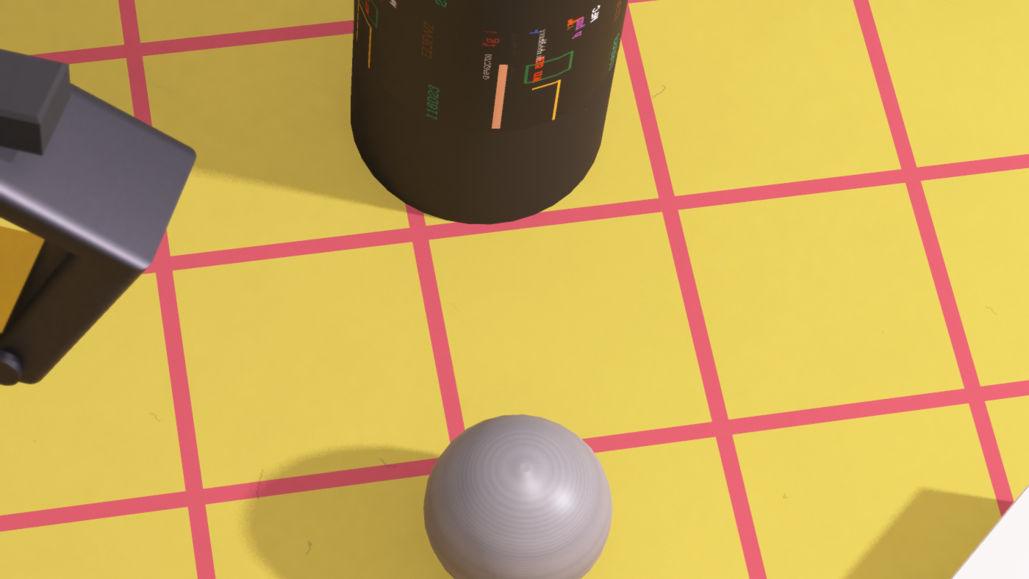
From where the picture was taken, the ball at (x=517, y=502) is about 22.6in away.
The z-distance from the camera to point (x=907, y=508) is 24.5in.
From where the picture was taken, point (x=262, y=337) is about 24.9in away.
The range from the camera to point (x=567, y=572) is 23.0in.
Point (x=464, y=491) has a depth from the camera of 22.8in.
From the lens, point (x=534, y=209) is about 25.6in away.
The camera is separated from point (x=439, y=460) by 23.2in.
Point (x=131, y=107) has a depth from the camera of 26.0in.
